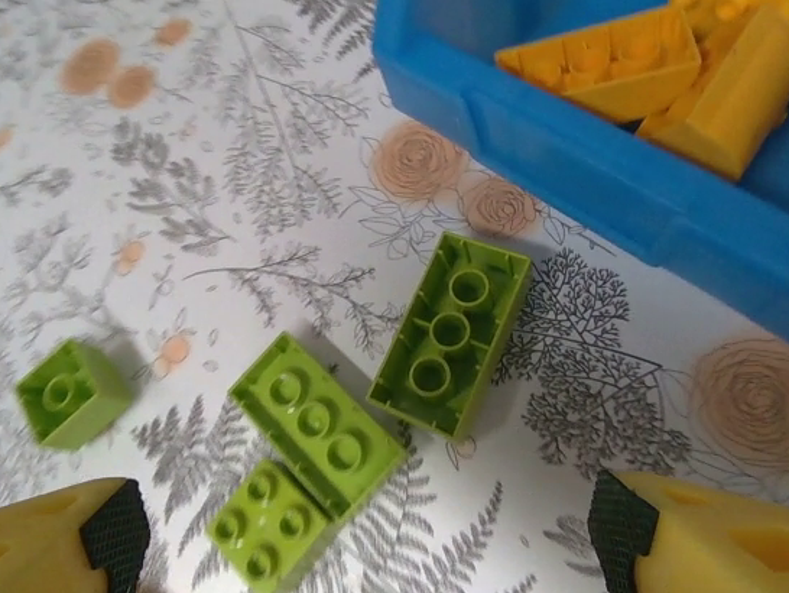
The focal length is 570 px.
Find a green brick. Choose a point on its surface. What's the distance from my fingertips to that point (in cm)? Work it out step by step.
Where the fingertips would meet: pixel (368, 501), depth ~ 9.3 cm
Green brick: pixel (438, 365), depth ~ 18.4 cm
Forward = object depth - fingertip depth = 18.4 - 9.3 = 9.1 cm
Right of the fingertips ~ 2.4 cm
Down from the fingertips ~ -1.0 cm
Straight-line distance = sqrt(forward**2 + right**2 + down**2) = sqrt(9.1**2 + 2.4**2 + (-1.0)**2) = 9.5 cm
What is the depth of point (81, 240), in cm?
27.7
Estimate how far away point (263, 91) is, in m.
0.276
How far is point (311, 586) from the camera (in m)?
0.188
